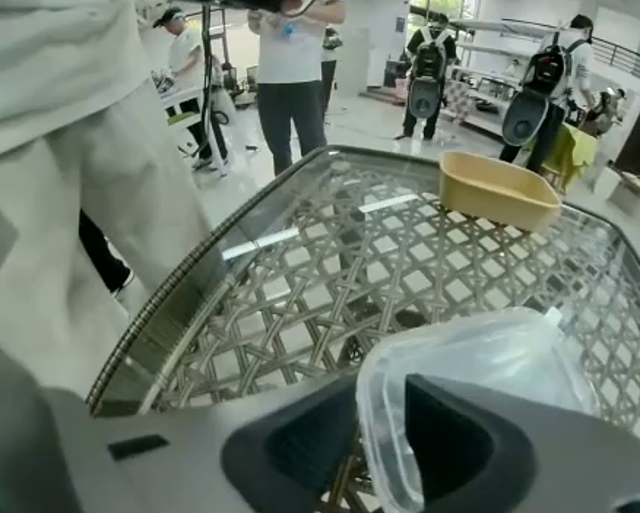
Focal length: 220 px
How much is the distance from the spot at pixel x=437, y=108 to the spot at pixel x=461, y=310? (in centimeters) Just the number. 270.4
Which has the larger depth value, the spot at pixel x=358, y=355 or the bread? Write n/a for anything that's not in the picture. n/a
